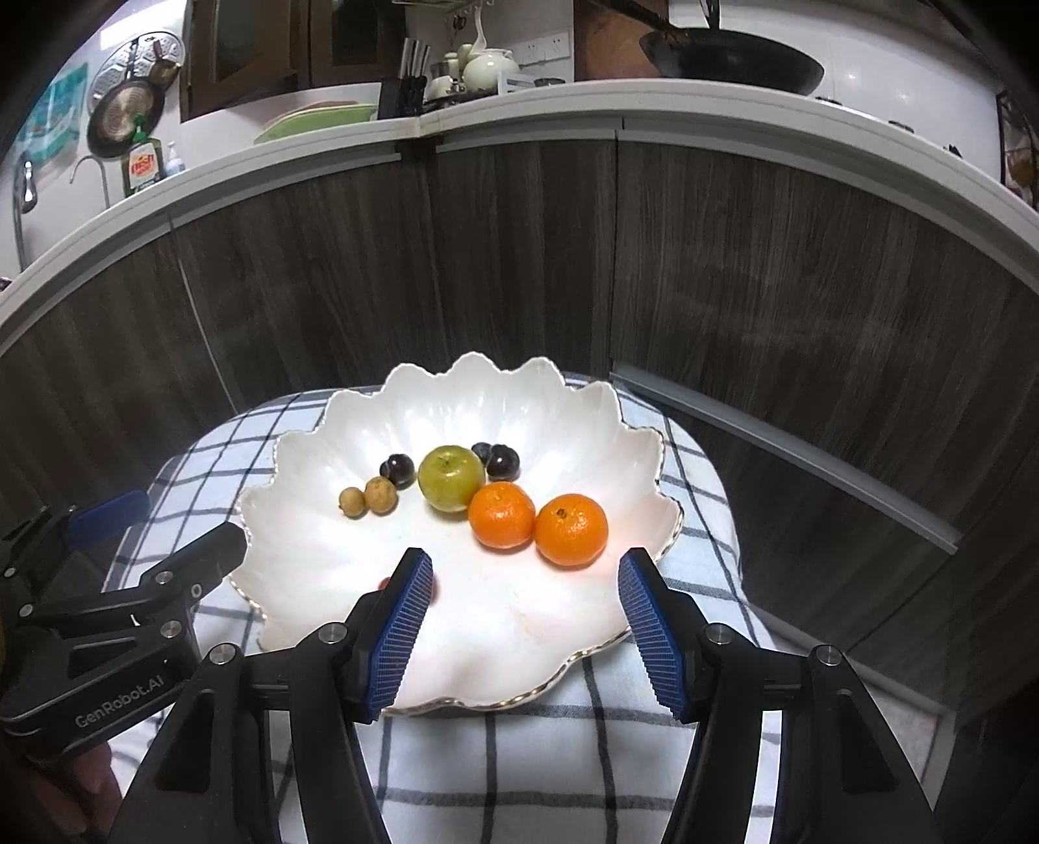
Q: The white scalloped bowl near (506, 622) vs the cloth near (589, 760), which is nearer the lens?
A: the cloth
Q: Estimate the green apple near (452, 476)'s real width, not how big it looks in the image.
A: 4.3 cm
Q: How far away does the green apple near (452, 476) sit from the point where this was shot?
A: 26.4 cm
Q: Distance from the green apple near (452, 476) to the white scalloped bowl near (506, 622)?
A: 10.2 cm
